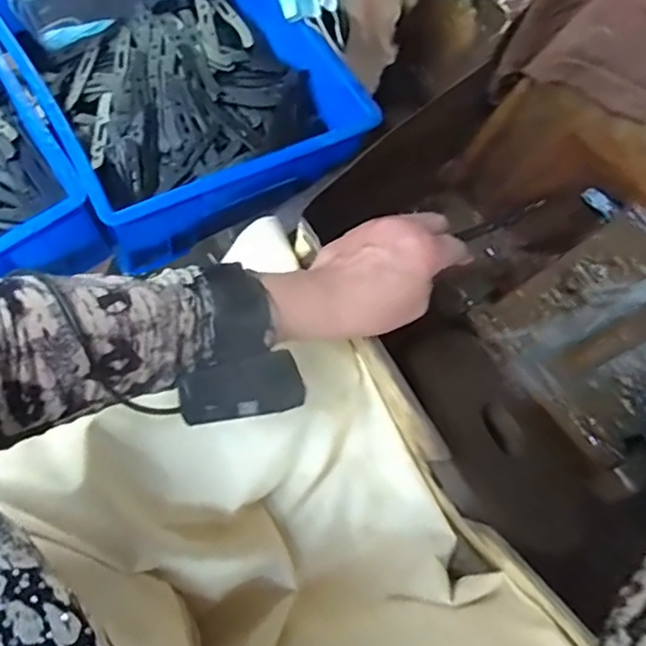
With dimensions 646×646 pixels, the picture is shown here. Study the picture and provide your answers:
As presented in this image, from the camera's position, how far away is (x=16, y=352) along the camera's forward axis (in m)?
0.284

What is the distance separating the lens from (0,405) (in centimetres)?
28.2

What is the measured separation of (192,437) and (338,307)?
14.7 centimetres

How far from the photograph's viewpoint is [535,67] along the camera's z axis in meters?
0.477

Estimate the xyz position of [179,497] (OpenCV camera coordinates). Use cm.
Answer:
(-10.9, 12.8, 45.2)

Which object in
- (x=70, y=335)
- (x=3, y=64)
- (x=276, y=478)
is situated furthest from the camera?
(x=3, y=64)

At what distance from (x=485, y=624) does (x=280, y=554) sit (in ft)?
0.500

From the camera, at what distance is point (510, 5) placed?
19.80 inches

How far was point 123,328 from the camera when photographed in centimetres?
31.6

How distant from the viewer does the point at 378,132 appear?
604mm

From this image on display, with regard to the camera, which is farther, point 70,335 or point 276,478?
point 276,478

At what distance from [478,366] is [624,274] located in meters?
0.140

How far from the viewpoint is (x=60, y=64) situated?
66.7cm

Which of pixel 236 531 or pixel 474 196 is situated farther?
pixel 474 196

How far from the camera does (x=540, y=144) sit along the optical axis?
1.758 ft

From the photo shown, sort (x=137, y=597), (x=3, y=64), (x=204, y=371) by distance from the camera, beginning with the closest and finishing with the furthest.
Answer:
1. (x=204, y=371)
2. (x=137, y=597)
3. (x=3, y=64)

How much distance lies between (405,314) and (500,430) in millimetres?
214

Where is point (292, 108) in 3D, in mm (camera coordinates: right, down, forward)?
(-36, -244, 657)

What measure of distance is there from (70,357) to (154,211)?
0.876 ft

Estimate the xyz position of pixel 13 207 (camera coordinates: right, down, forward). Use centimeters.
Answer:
(-33.7, -12.4, 59.7)

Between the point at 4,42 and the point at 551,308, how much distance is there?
2.021ft

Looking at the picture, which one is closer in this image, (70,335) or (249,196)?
(70,335)

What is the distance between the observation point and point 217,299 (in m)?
0.354
